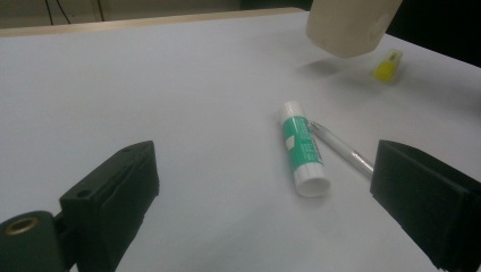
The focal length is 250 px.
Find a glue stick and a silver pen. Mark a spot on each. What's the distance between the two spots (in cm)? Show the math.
Glue stick: pixel (313, 184), depth ≈ 17.9 cm
Silver pen: pixel (360, 162), depth ≈ 21.6 cm
Gap in the image plane ≈ 5.3 cm
Depth gap = 21.6 - 17.9 = 3.7 cm
Total distance = sqrt(gap in the image plane^2 + depth gap^2) = sqrt(5.3^2 + 3.7^2) = 6.5 cm
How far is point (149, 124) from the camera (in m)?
0.231
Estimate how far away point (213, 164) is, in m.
0.204
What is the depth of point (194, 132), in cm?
23.0
